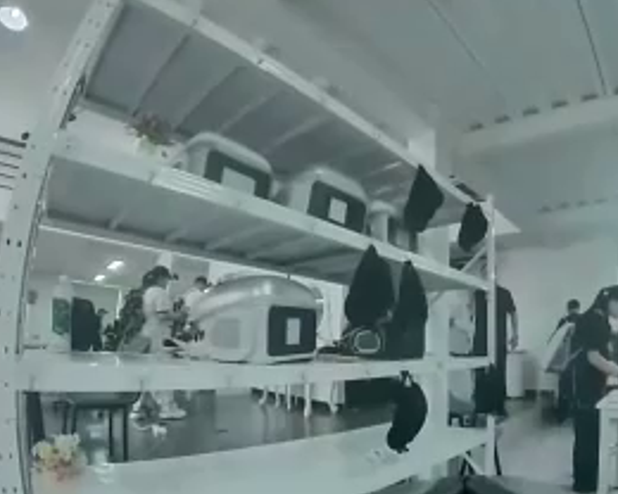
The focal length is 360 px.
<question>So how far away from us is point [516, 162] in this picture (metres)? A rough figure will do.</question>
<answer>It's 3.03 metres away.</answer>
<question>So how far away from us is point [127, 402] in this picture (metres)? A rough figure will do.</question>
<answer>It's 2.16 metres away.</answer>
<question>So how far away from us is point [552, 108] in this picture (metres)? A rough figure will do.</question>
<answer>It's 2.23 metres away.</answer>
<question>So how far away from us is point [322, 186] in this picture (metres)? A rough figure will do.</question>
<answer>It's 1.24 metres away.</answer>
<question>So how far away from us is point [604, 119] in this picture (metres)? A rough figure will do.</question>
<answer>It's 1.92 metres away.</answer>
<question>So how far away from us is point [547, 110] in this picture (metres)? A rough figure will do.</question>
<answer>It's 2.26 metres away.</answer>
